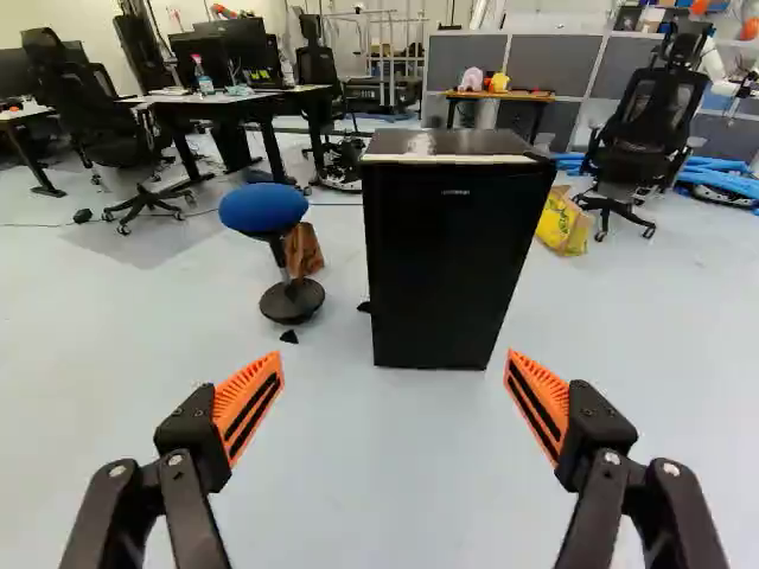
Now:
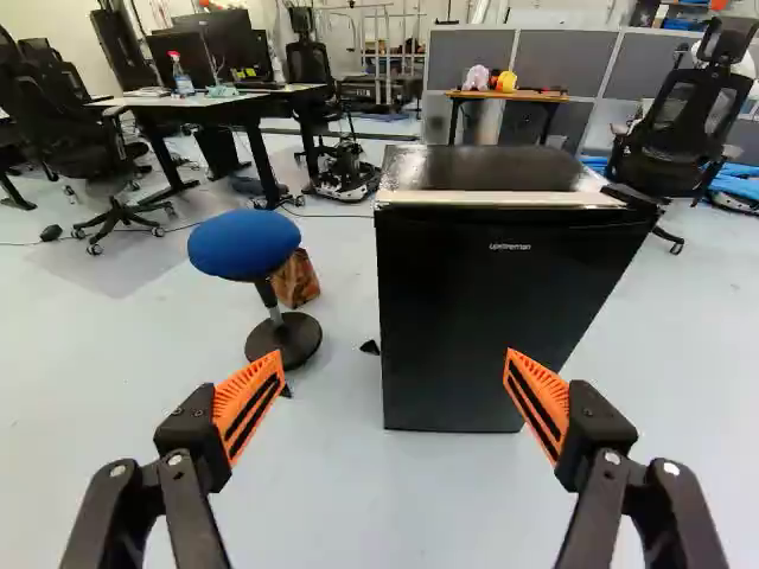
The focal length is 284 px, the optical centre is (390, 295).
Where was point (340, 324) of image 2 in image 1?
[341, 289]
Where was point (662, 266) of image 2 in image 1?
[636, 247]
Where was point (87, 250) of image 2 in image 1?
[116, 230]
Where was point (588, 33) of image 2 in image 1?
[574, 37]
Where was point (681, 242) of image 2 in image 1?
[653, 227]
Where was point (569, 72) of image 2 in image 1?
[558, 74]
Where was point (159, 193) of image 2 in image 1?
[179, 184]
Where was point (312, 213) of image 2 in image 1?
[318, 202]
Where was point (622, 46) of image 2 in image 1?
[606, 49]
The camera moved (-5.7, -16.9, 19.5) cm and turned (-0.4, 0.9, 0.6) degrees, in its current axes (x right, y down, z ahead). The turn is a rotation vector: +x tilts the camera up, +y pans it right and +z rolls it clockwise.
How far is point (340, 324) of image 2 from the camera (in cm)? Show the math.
Same point in image 1: (341, 289)
Lens distortion: small
With the camera's turn undone = (341, 289) rotated by (0.4, -0.9, -0.6) degrees = (336, 288)
Disparity in y = 288 - 324 = -36 px
Pixels from centre = 288 - 295 = -7 px
Depth = (focal length * move down - pixels from centre * move ahead) / disparity = (284 * (-16.9) - (-7) * 19.5) / (-36) = (-4799.6 - (-136.5)) / (-36) = -4663.1 / (-36) = 129.5 cm
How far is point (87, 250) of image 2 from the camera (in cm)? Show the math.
Same point in image 1: (116, 230)
Lens distortion: too large to triangulate
Depth: about 181.6 cm
